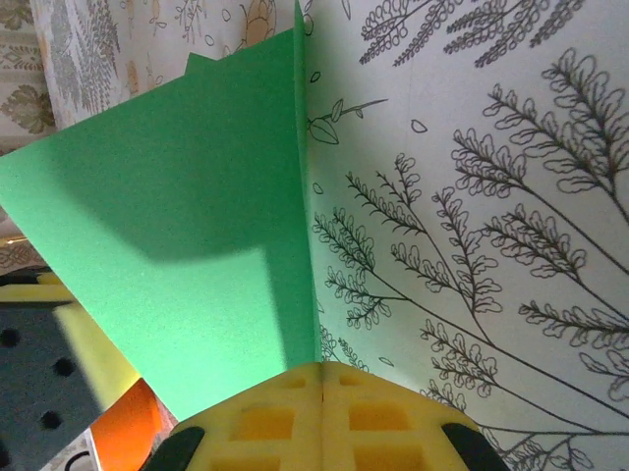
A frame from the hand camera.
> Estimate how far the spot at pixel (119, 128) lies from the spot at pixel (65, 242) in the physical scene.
3.6 centimeters.
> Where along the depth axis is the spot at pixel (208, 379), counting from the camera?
12.4 centimeters.
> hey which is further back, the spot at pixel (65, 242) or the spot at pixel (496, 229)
The spot at pixel (65, 242).
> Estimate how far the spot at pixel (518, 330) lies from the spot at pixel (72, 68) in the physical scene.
42.9 centimeters.
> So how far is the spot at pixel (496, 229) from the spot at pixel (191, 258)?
7.9 centimeters.
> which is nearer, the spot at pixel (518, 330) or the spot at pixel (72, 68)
The spot at pixel (518, 330).
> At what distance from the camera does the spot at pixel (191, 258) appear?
10.9 centimeters.
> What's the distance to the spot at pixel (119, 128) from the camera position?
9.7 centimeters.
